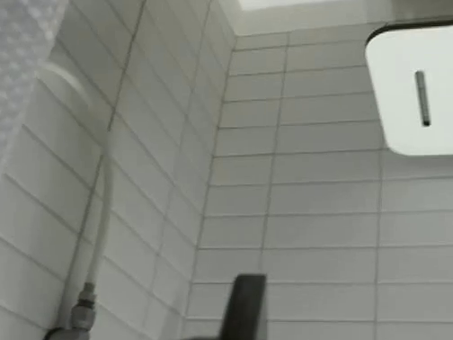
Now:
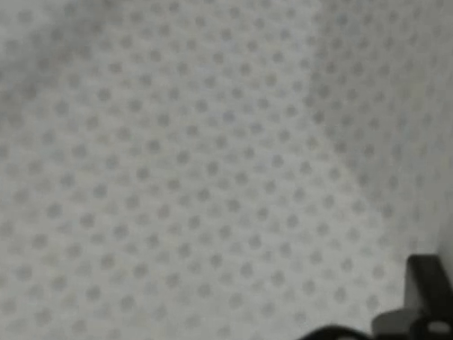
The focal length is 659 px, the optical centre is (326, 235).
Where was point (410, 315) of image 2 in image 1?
on the gripper
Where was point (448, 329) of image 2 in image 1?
on the gripper
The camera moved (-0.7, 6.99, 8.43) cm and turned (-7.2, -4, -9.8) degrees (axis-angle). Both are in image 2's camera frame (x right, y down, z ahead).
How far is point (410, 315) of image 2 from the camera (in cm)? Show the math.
Match in image 1: it moves with the camera, so can't triangulate
Depth ≈ 14.6 cm
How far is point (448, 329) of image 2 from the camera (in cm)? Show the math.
Match in image 1: it moves with the camera, so can't triangulate
Depth ≈ 12.7 cm
